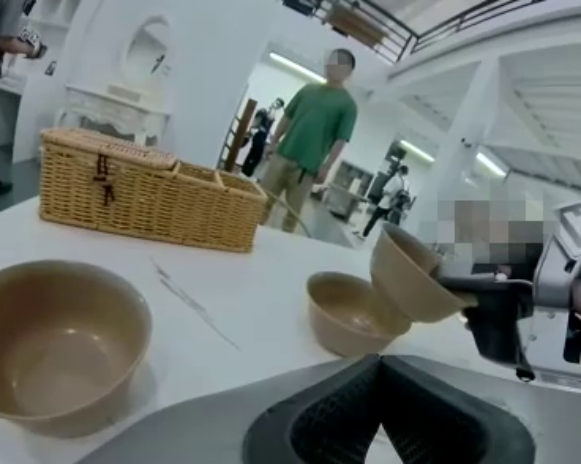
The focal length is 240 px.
<question>The point at (215, 223) or the point at (550, 131): which one is farther away from the camera?</question>
<answer>The point at (550, 131) is the more distant one.</answer>
<question>From where the camera sits, does the point at (450, 106) lie nearer than the point at (524, 175)?</question>
<answer>Nope</answer>
<question>Next, the distance between the point at (450, 106) and the point at (550, 131). In meters, please.</question>
<answer>It comes to 1.68 m.</answer>
<question>depth check: the point at (359, 18) vs the point at (273, 82), which is farther</question>
<answer>Farther: the point at (273, 82)</answer>
